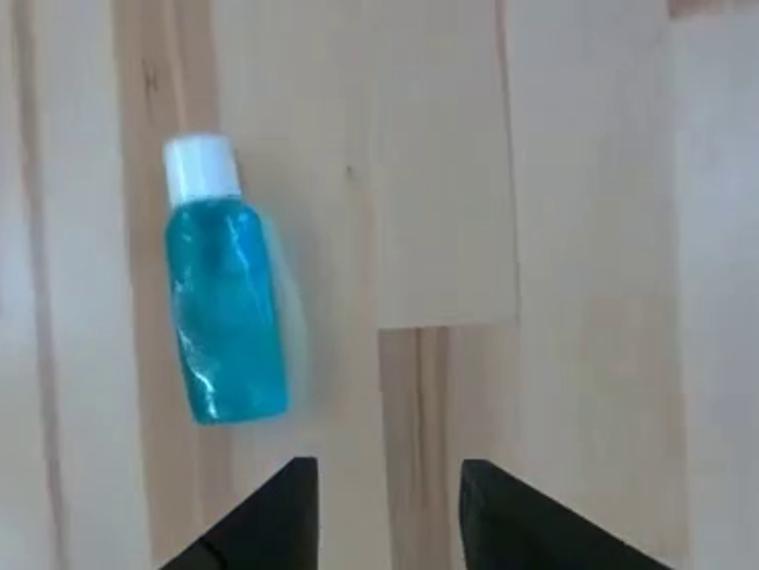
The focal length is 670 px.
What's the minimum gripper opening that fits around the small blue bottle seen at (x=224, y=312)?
3.3 centimeters.
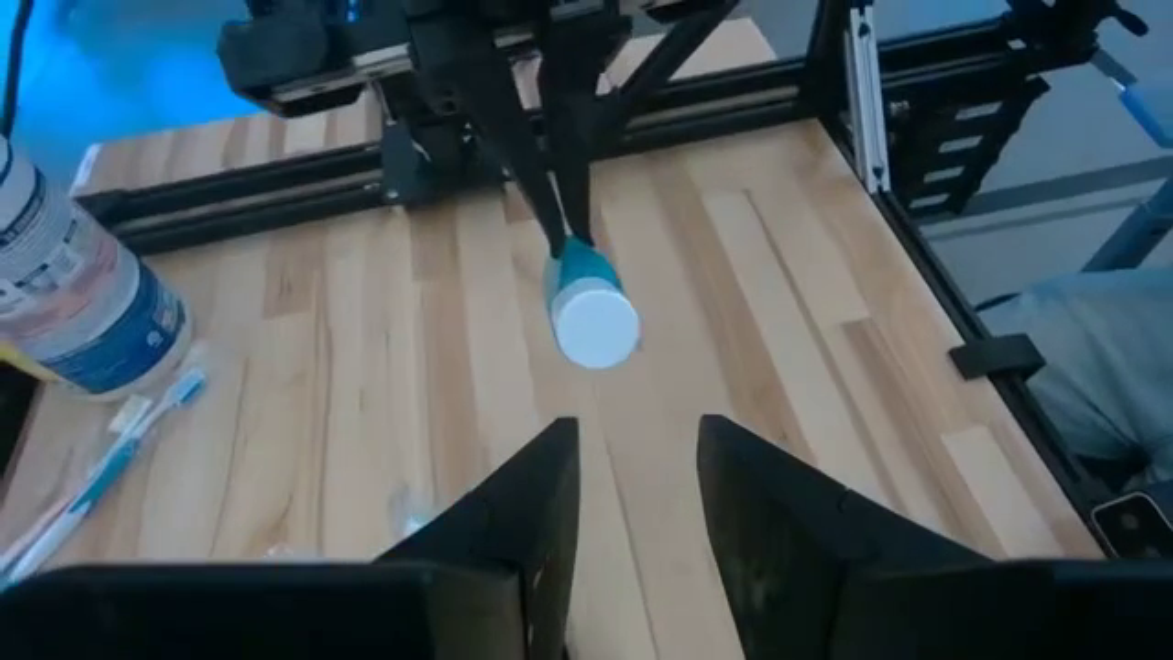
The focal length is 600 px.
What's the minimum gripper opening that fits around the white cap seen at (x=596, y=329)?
2.5 centimeters.
